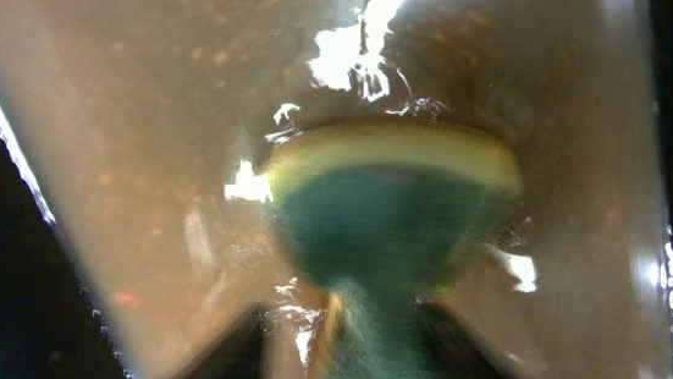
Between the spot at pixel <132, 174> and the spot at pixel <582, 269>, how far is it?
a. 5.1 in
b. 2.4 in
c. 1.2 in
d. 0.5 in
a
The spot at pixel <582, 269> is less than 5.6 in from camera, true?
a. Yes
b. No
a
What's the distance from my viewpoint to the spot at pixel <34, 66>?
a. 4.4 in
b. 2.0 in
a
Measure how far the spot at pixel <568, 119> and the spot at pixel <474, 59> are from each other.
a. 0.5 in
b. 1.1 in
b
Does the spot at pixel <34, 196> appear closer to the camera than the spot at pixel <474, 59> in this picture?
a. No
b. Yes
a
